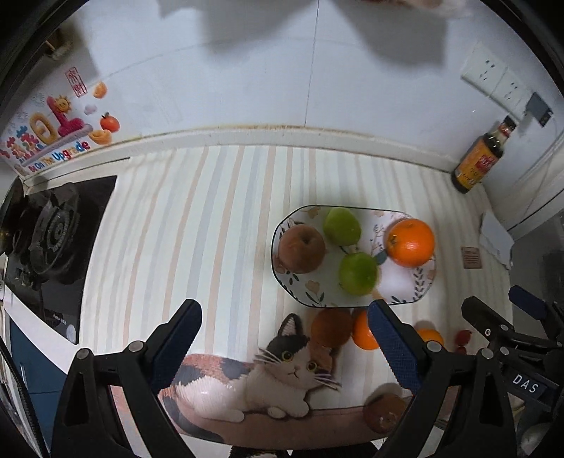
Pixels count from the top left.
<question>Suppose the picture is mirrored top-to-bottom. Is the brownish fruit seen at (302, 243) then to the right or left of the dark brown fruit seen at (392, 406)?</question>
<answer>left</answer>
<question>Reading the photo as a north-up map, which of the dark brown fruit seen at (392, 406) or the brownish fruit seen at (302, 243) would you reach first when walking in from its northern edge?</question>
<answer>the brownish fruit</answer>
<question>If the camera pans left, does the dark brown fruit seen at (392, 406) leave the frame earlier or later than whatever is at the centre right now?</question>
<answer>earlier</answer>
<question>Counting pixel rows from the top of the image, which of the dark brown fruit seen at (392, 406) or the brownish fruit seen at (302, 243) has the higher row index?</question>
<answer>the dark brown fruit</answer>
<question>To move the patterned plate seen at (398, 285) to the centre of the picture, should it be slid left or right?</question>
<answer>left</answer>
